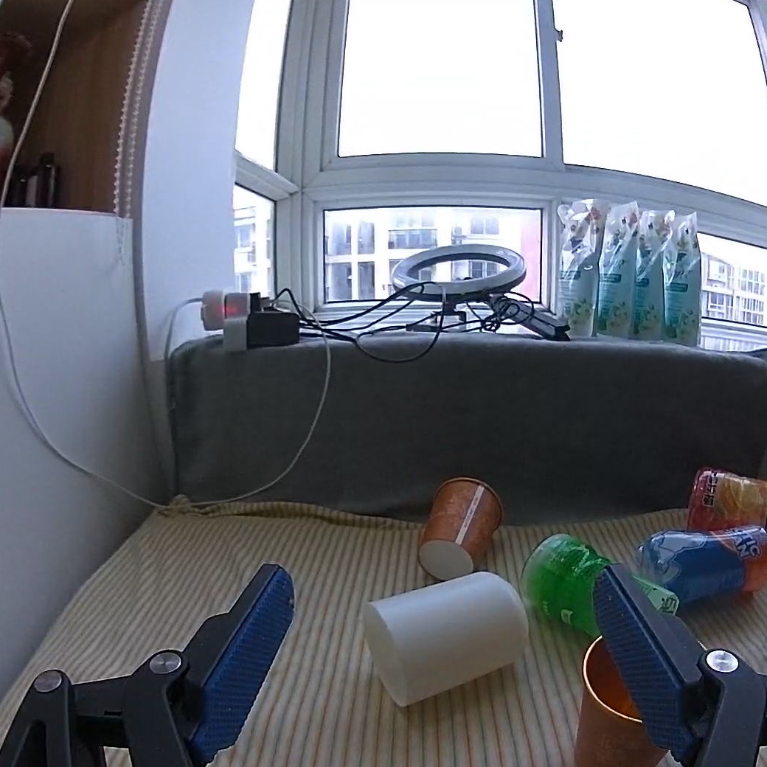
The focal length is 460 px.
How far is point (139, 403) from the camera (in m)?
0.507
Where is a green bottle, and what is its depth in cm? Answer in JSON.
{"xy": [560, 571], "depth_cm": 32.5}
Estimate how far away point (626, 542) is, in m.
0.449
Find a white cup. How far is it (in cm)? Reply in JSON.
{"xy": [437, 638], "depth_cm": 25.3}
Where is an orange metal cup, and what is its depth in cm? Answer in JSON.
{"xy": [466, 508], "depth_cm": 40.8}
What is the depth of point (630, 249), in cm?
61.9
